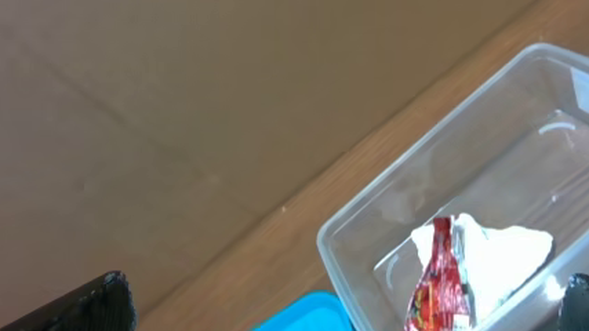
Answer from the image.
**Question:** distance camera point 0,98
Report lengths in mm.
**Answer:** Approx. 498 millimetres

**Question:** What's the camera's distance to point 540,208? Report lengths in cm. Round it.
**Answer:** Approx. 44 centimetres

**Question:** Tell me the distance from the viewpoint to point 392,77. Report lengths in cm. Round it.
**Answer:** Approx. 61 centimetres

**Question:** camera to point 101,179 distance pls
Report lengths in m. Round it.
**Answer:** Approx. 0.59 metres

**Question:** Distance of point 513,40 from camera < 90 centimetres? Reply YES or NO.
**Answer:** YES

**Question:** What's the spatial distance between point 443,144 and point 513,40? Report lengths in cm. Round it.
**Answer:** Approx. 25 centimetres

